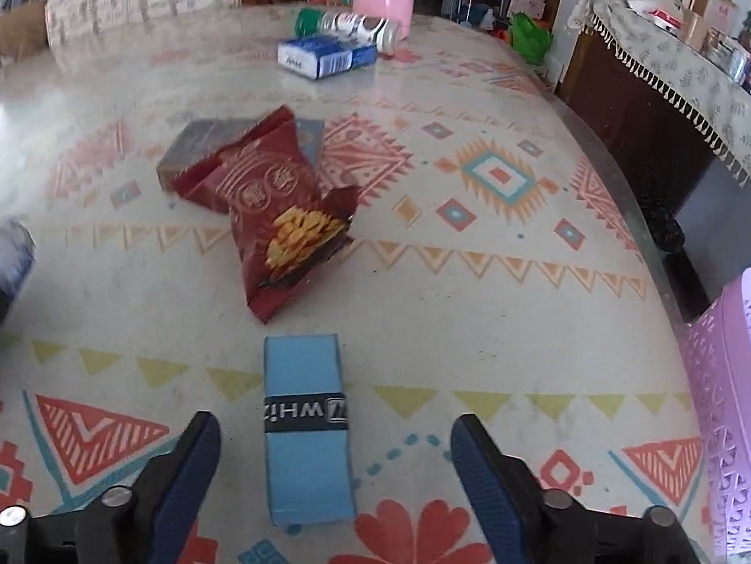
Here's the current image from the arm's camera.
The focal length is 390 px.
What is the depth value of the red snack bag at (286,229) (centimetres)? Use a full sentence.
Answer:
In camera coordinates, the red snack bag at (286,229) has a depth of 14.8 cm.
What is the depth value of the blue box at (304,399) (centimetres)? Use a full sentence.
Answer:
In camera coordinates, the blue box at (304,399) has a depth of 12.0 cm.
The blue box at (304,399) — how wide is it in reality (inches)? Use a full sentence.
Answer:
To grasp the blue box at (304,399), the gripper must open about 1.0 in.
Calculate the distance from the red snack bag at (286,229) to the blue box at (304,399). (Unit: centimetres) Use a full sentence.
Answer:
The blue box at (304,399) lies at a distance from the red snack bag at (286,229) of about 6.6 cm.
